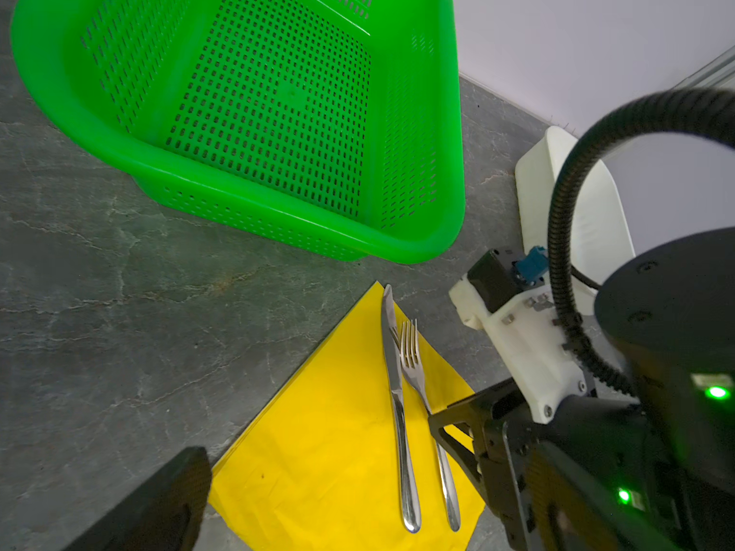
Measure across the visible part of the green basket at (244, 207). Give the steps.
True span ≈ 26.0 cm
Opposite edges: (61, 131), (461, 131)
Apparent span = 461 - 61 = 400 px
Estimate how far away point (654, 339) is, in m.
0.097
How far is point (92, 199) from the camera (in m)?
0.222
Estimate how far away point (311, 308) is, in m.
0.272
